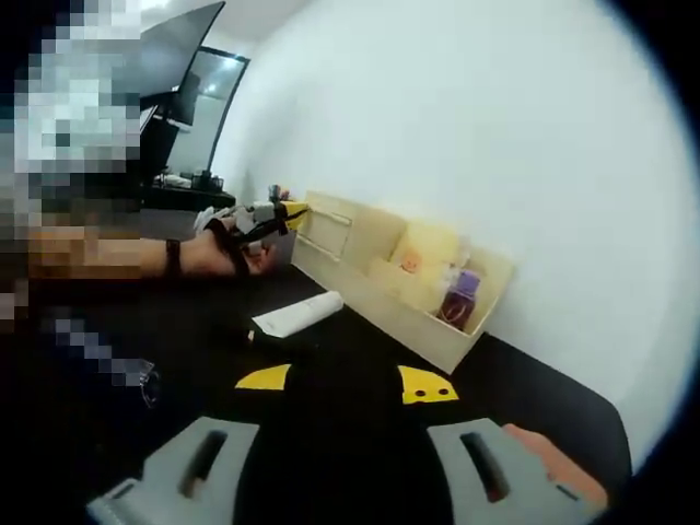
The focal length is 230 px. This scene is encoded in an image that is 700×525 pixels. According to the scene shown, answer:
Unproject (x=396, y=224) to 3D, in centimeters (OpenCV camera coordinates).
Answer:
(8.7, -6.6, 40.4)

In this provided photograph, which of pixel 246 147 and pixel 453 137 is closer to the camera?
pixel 453 137

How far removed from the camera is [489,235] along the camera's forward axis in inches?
14.85

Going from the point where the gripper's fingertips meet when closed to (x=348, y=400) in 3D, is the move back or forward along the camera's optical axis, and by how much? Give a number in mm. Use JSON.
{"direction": "forward", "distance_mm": 36}

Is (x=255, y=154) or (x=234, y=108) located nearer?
(x=255, y=154)

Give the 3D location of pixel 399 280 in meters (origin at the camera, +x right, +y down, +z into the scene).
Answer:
(0.080, 0.029, 0.350)

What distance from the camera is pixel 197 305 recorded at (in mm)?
218

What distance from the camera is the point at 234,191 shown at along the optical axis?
4.467ft

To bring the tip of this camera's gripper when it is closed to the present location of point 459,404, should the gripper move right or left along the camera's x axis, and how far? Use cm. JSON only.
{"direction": "right", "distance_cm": 3.4}

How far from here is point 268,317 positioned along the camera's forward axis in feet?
0.786

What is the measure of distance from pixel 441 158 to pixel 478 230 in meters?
0.180

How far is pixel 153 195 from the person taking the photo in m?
0.931

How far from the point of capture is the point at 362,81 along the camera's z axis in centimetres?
59.6

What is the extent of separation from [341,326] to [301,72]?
122.6 centimetres

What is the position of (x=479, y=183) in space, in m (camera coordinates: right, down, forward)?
(0.261, -0.155, 0.387)

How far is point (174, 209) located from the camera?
1078 millimetres

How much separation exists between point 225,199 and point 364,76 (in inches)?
44.21

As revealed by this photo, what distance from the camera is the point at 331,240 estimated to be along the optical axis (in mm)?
365

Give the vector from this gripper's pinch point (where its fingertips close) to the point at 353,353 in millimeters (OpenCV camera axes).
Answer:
(-5, 41, 102)

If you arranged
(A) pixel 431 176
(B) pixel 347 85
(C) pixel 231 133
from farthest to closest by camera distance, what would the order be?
(C) pixel 231 133 → (B) pixel 347 85 → (A) pixel 431 176

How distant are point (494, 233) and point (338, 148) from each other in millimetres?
526

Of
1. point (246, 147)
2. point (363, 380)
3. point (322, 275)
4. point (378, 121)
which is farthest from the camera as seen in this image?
point (246, 147)

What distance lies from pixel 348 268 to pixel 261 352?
183mm

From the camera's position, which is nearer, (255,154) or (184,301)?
(184,301)

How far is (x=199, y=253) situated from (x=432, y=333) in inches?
12.08

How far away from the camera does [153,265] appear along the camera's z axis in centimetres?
21.4

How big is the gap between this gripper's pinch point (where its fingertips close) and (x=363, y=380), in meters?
0.085
